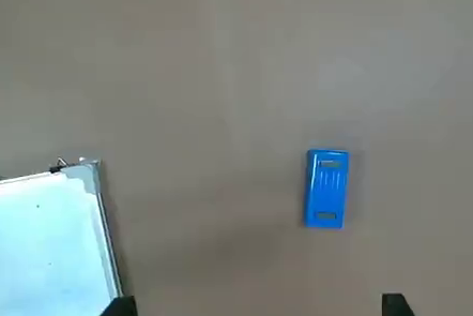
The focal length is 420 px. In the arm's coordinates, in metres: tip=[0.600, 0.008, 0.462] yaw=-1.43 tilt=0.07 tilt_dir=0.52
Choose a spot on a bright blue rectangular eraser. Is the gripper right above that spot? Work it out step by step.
Bright blue rectangular eraser: pixel (329, 165)
Spot straight below the gripper: (289, 174)
Gap right in the picture ≈ 0.054 m
Gap up in the picture ≈ 0.016 m
Picture right, in the arm's axes = (cos(yaw), sin(yaw)) = (cos(-1.43), sin(-1.43)) = (0.140, -0.990)
Picture up, in the arm's axes = (-sin(yaw), cos(yaw)) = (0.990, 0.140)
Move = gap right * picture right + gap up * picture up = 0.054 * (0.140, -0.990) + 0.016 * (0.990, 0.140) = (0.023, -0.051) m
Goal = tip + move = (0.600, 0.008) + (0.023, -0.051) = (0.623, -0.043) m
Distance to move = sqrt(0.023^2 + (-0.051)^2) = 0.056 m
Lined up (within 0.02 m)? 0.056 >= 0.02, so no
